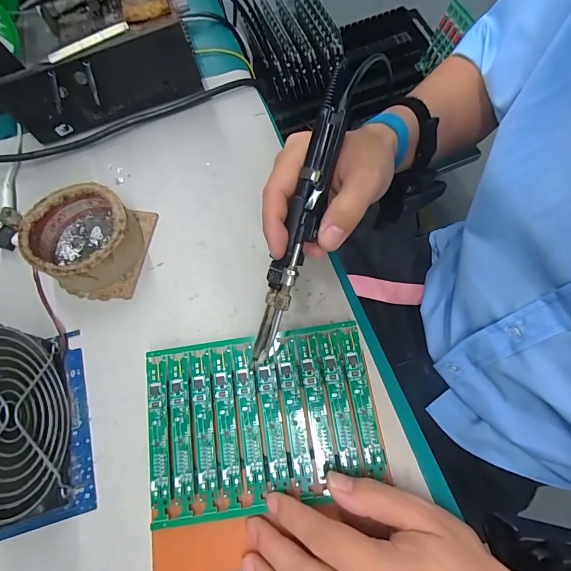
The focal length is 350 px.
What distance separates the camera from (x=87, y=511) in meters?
0.25

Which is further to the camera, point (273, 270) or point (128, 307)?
point (128, 307)

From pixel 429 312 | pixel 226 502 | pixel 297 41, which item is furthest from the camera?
pixel 297 41

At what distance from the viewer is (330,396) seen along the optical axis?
260 mm

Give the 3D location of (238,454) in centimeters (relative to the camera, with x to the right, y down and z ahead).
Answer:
(-3.4, 12.2, 25.3)

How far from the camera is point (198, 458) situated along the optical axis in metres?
0.25

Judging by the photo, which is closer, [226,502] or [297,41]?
[226,502]

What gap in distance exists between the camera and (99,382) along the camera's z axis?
284 millimetres

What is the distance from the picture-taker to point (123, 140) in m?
0.36

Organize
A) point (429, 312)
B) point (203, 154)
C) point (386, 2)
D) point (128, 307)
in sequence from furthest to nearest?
1. point (386, 2)
2. point (429, 312)
3. point (203, 154)
4. point (128, 307)

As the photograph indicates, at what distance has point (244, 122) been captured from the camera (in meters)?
0.37

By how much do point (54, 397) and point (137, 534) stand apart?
4.53 inches

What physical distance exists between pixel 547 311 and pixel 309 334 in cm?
21.7

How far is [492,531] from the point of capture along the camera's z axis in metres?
0.26

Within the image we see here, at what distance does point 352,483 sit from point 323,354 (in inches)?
3.43

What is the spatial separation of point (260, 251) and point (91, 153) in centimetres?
20.9

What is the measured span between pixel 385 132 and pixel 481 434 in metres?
0.37

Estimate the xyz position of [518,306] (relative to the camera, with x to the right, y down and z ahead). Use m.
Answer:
(0.219, 0.020, 0.329)

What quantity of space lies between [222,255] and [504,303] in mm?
273

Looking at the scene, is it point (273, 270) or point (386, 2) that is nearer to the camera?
point (273, 270)

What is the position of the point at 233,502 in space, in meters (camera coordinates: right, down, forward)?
(-0.036, 0.150, 0.243)

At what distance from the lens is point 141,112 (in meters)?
0.36

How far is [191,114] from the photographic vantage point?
0.37m
